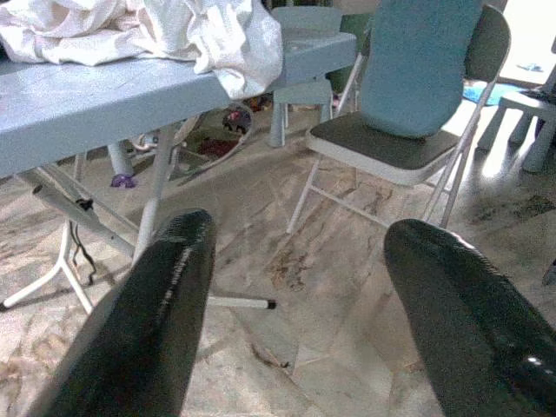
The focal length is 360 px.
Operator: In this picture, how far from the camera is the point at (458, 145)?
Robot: Roughly 38.4 inches
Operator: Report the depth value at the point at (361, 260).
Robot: Roughly 47.2 inches
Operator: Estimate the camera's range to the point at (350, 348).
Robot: Roughly 37.1 inches
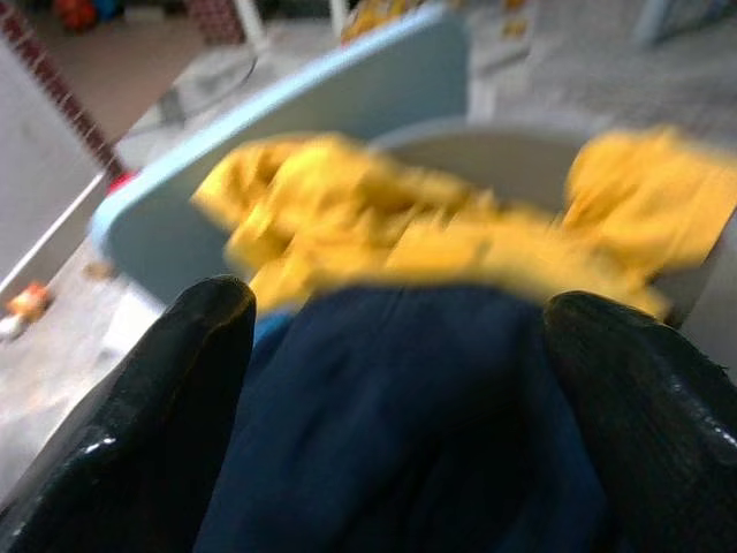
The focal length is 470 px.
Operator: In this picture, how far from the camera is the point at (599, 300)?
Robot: Roughly 3.5 inches
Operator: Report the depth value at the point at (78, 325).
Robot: Roughly 42.5 inches
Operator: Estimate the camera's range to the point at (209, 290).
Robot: Roughly 3.6 inches
